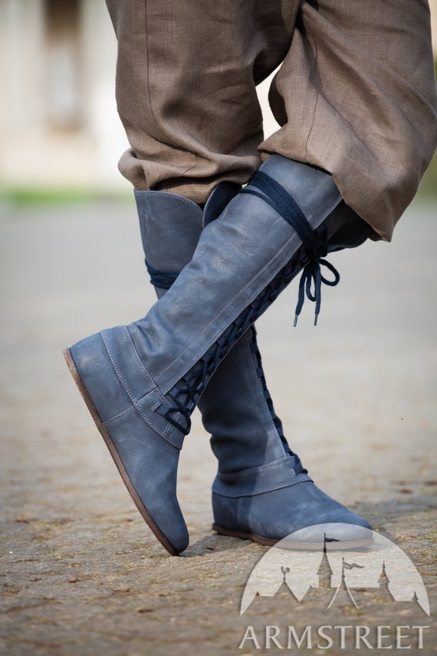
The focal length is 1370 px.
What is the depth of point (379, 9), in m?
1.66
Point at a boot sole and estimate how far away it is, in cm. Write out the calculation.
Location: (116, 454)
Opposite edges: (64, 350), (171, 554)
Apparent size = sqrt((171 - 64)**2 + (554 - 350)**2) = 230 px
True size ~ 27.4 cm
Distance = focal length * true size / apparent size = 1370 * 27.4 / 230 = 163.2 cm
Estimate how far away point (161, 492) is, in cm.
162.1
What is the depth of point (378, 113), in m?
1.65
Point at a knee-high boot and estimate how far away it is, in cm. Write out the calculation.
Location: (195, 346)
Opposite edges: (170, 552), (268, 159)
Apparent size = sqrt((268 - 170)**2 + (552 - 159)**2) = 405 px
True size ~ 48.1 cm
Distance = focal length * true size / apparent size = 1370 * 48.1 / 405 = 162.7 cm
